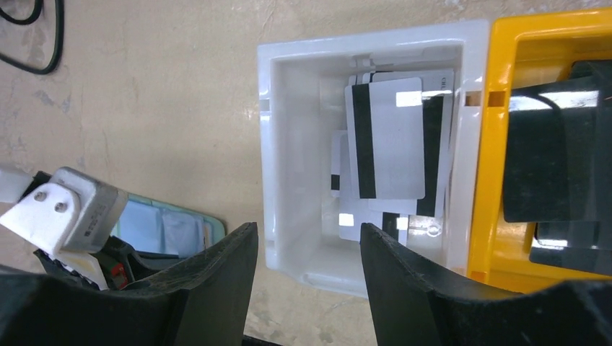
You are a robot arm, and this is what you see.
Behind the point at column 597, row 189, at a greater camera distance, sits the point at column 58, row 123, by 20 cm.
The segment joining the white bin at column 289, row 50 and the point at column 58, row 123 has a length of 37 cm.
Of the white bin at column 289, row 50 and the point at column 385, row 305, the more remote from the camera is the white bin at column 289, row 50.
In camera coordinates, the point at column 385, row 315 has a depth of 10 cm.
The photo places the point at column 143, row 145 at a depth of 34 cm.
